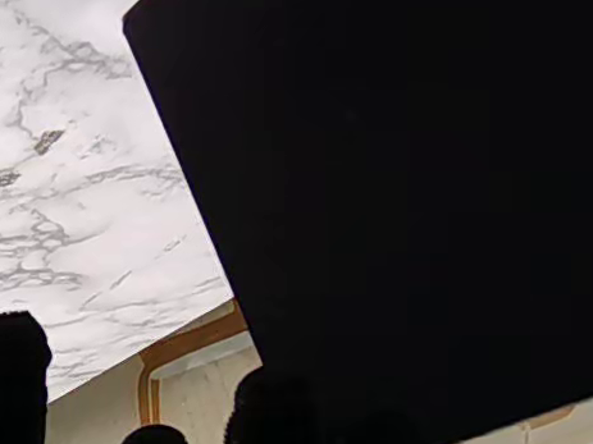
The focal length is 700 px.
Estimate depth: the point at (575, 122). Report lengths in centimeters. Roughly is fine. 16 cm.
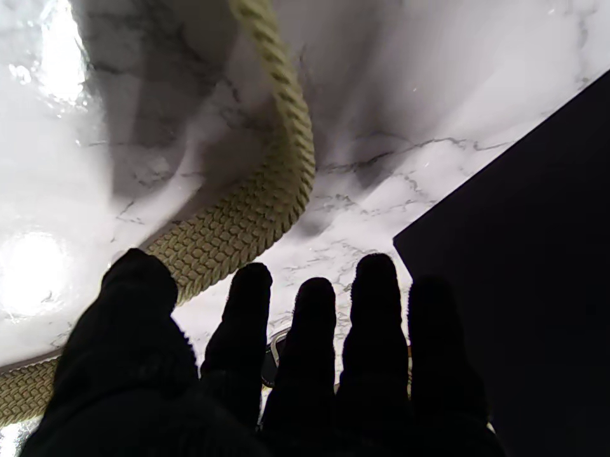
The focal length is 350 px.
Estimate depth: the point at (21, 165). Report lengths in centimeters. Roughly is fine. 10 cm.
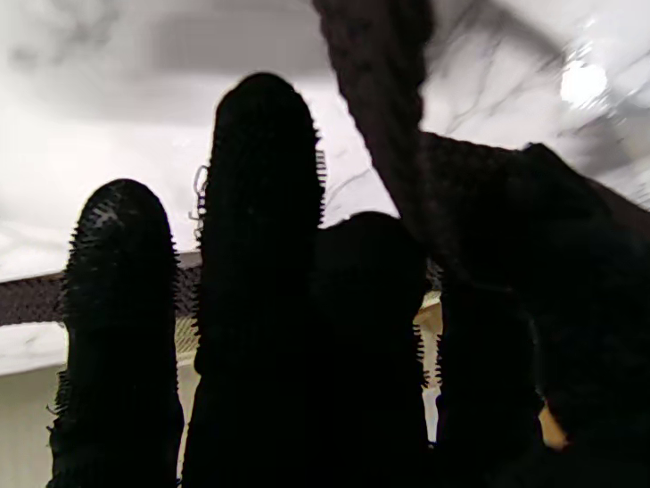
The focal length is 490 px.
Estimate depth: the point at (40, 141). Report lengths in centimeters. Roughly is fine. 14 cm.
